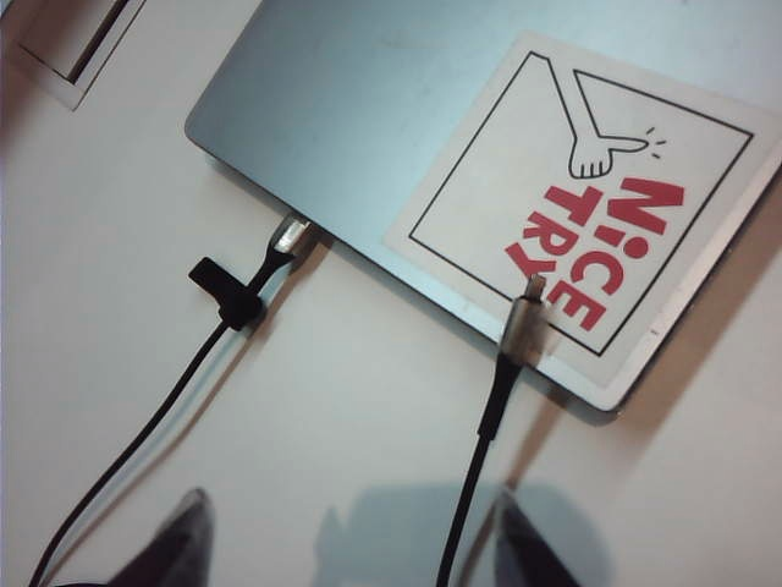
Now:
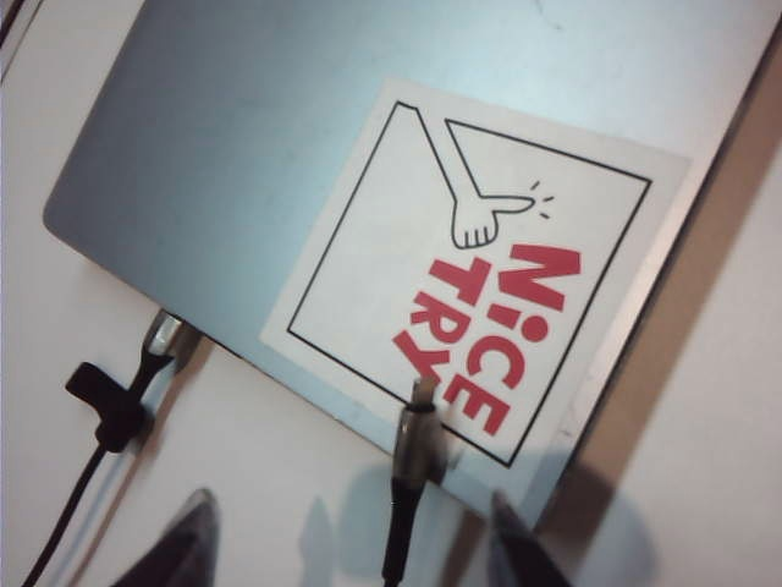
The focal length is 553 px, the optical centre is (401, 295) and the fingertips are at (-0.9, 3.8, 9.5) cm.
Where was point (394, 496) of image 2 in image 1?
[497, 368]
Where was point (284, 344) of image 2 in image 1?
[405, 247]
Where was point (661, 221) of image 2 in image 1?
[758, 168]
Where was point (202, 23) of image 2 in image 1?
out of view
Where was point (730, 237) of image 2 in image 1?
out of view
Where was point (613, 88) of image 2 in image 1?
[729, 58]
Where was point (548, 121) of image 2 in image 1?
[668, 79]
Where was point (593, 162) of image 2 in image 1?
[704, 115]
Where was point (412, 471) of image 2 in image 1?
[517, 349]
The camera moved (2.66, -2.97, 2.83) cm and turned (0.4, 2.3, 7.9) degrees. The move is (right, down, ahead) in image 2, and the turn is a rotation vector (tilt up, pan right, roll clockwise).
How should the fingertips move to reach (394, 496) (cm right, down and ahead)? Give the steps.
In image 1: (497, 368)
Lens distortion: small
Without the rotation = (497, 368) rotated by (-0.4, -2.3, -7.9) degrees = (484, 359)
Disparity in y = 359 - 496 = -137 px
Pixels from centre = 359 - 295 = 64 px
Depth = (focal length · move down - pixels from centre · move ahead) / disparity = (553 · (-2.97) - 64 · 2.83) / (-137) = (-1642.41 - 181.12) / (-137) = -1823.53 / (-137) = 13.3 cm
Right of the camera = (x - centre x) · depth / focal length = (394 - 401) · 13.3 / 553 = -0.2 cm
Down from the camera = (y - centre y) · depth / focal length = (496 - 295) · 13.3 / 553 = 4.8 cm
Offset = (right, down, depth) - fingertips = (-0.2, 4.8, 13.3) - (-0.9, 3.8, 9.5) = (0.7, 1.0, 3.8) cm
Is that point where the fingertips would close? no
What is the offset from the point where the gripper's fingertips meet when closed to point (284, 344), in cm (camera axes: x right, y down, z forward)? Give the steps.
In image 1: (405, 247)
Lens distortion: small
Without the rotation = (405, 247) rotated by (-0.4, -2.3, -7.9) degrees = (376, 252)
Disparity in x = 376 - 284 = 92 px
Pixels from centre = 376 - 401 = -25 px
Depth = (focal length · move right - pixels from centre · move ahead) / disparity = (553 · 2.66 - (-25) · 2.83) / 92 = (1470.98 - (-70.75)) / 92 = 1541.73 / 92 = 16.8 cm
Right of the camera = (x - centre x) · depth / focal length = (284 - 401) · 16.8 / 553 = -3.6 cm
Down from the camera = (y - centre y) · depth / focal length = (344 - 295) · 16.8 / 553 = 1.5 cm
Offset = (right, down, depth) - fingertips = (-3.6, 1.5, 16.8) - (-0.9, 3.8, 9.5) = (-2.7, -2.3, 7.3) cm
Is that point where the fingertips would close? no
